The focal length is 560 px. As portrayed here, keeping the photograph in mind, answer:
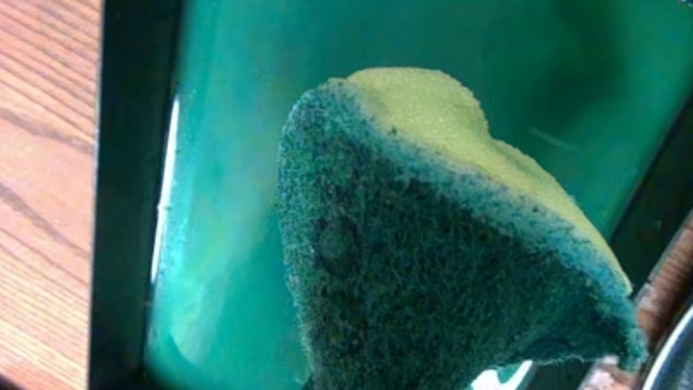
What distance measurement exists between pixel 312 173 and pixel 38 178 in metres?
0.26

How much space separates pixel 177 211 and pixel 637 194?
0.18 meters

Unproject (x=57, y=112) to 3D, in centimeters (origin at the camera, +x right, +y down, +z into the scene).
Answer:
(-13.3, -3.8, 26.1)

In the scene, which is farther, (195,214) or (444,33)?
(195,214)

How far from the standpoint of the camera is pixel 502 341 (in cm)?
6.9

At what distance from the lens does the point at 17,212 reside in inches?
11.69

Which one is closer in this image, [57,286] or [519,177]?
[519,177]

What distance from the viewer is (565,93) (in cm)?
17.7

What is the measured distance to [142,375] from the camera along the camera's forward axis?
29.2 centimetres

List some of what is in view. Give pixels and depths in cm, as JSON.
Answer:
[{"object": "sponge", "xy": [416, 235], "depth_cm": 6.5}, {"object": "green tray", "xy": [144, 147], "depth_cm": 22.5}]

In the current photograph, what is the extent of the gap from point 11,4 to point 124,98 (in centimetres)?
9.2

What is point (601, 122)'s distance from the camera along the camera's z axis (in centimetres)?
17.6

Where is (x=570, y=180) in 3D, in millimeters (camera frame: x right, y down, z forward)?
(77, -5, 187)

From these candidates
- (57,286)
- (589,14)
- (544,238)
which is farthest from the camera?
(57,286)

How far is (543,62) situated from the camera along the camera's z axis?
176 millimetres

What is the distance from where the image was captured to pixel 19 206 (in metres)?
0.29

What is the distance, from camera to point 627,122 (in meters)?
0.17
